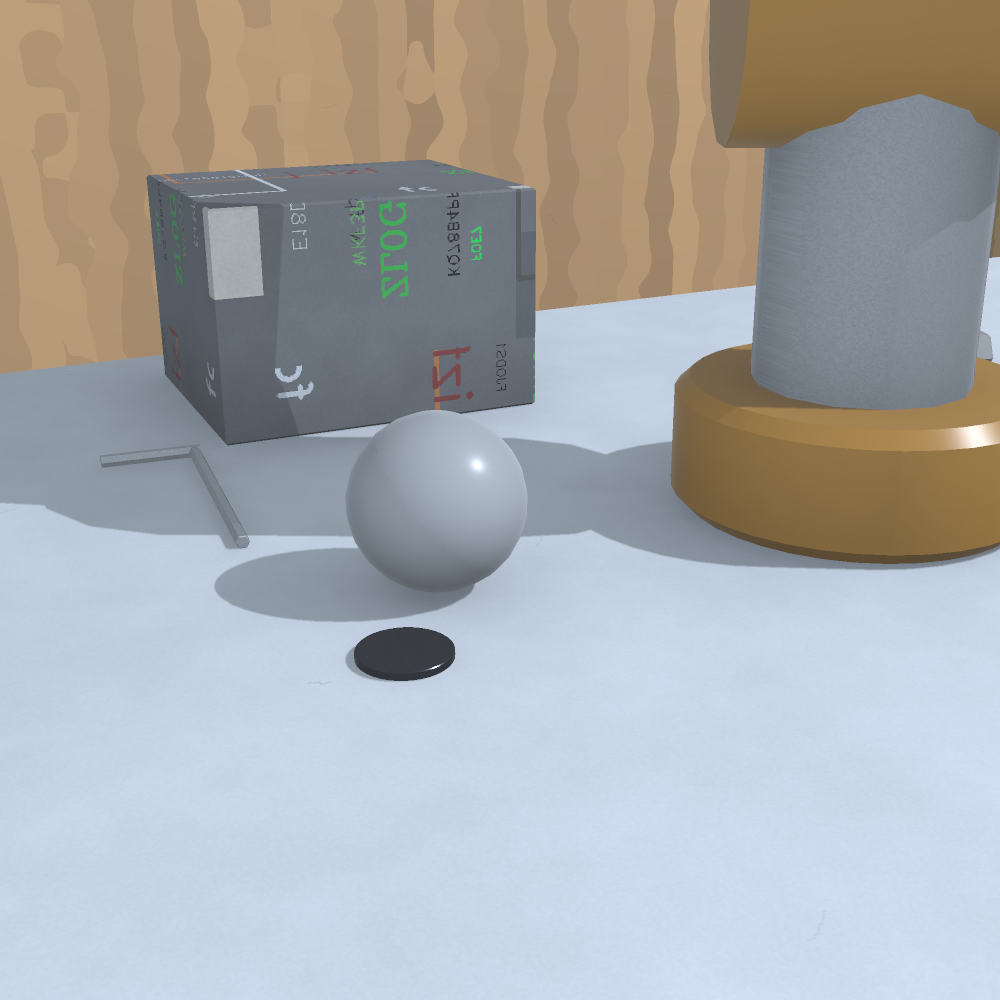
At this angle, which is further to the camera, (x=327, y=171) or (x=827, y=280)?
(x=327, y=171)

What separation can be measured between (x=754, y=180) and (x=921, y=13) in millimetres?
769

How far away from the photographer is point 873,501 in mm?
324

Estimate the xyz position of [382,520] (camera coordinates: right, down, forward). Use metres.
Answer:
(-0.026, 0.005, 0.298)

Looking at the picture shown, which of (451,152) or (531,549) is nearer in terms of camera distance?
(531,549)

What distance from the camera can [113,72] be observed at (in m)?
0.81

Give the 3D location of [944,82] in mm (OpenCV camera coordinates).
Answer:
(102, -96, 307)

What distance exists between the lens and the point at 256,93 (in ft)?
2.79

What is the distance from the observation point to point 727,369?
1.228 ft

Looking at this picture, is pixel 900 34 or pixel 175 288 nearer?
pixel 900 34

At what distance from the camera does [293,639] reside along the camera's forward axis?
0.970 feet

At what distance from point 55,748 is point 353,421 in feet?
0.66

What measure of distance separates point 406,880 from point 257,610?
0.359 feet

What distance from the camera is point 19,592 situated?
0.32 m

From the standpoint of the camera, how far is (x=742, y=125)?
0.32 metres

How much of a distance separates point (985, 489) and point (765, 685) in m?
0.09

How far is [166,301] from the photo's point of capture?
1.562ft
